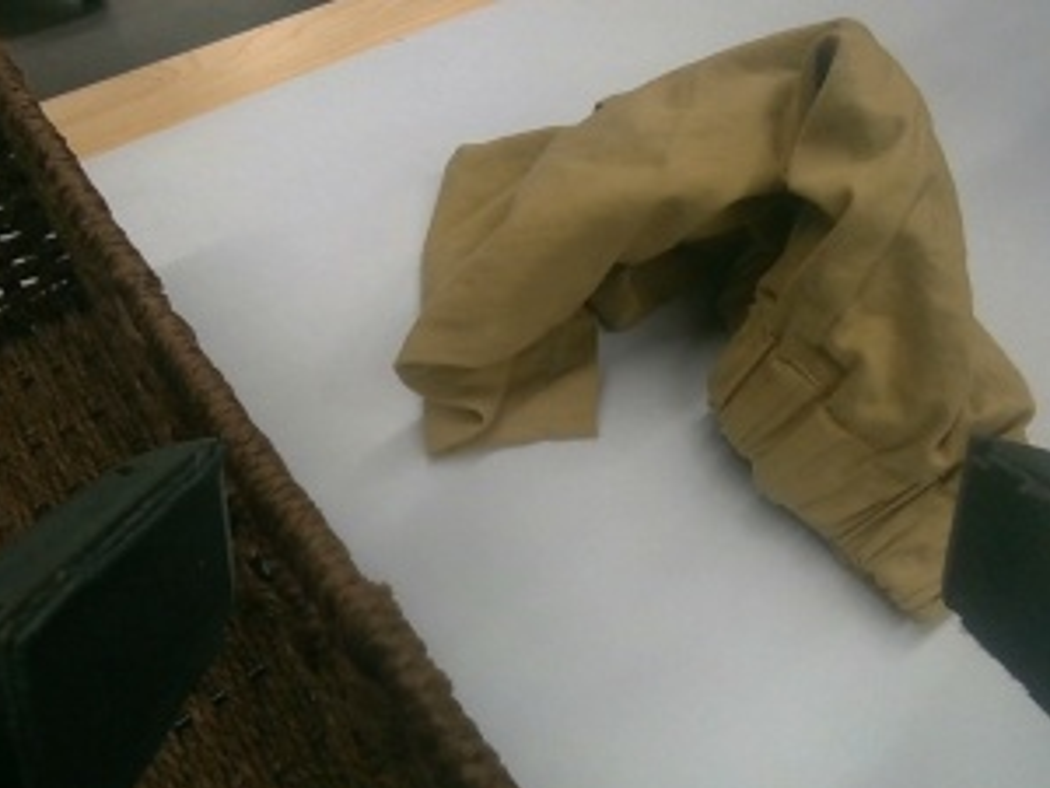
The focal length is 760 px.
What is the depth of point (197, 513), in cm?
8.3
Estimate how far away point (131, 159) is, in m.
0.368
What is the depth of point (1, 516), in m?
0.252
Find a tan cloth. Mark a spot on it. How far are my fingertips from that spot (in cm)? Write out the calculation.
Where the fingertips would meet: at (573, 470), depth ≈ 11.4 cm
Tan cloth: at (750, 176), depth ≈ 24.1 cm
Forward = object depth − fingertip depth = 24.1 − 11.4 = 12.7 cm
Right of the fingertips ≈ 6.7 cm
Down from the fingertips ≈ -8.5 cm
Total distance = √(forward² + right² + down²) = √(12.7² + 6.7² + (-8.5)²) = 16.7 cm
